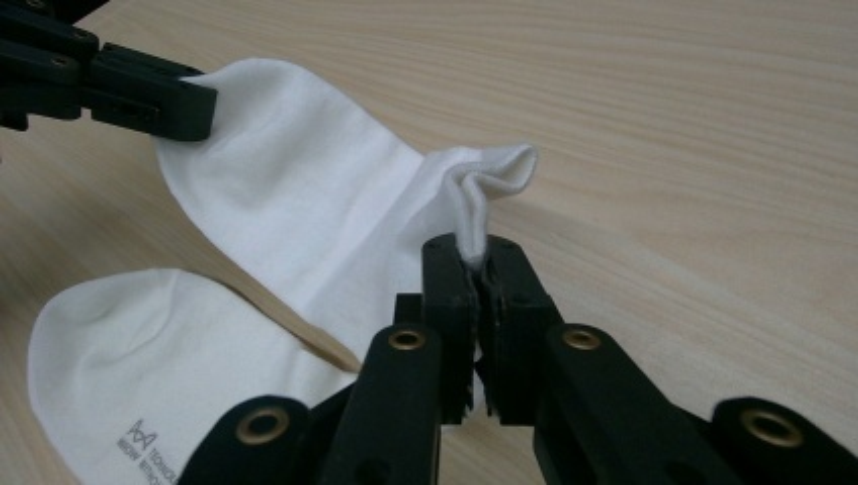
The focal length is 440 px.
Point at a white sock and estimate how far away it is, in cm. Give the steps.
Location: (156, 350)
Edge pixels: (45, 427), (256, 310)
Span in the image = sqrt((256 - 45)^2 + (427 - 310)^2) = 241 px
Physical span ≈ 9.1 cm
Depth = focal length * physical span / span in the image = 440 * 9.1 / 241 = 16.6 cm
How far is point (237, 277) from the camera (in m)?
0.196
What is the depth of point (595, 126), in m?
0.204
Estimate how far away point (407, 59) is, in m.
0.261
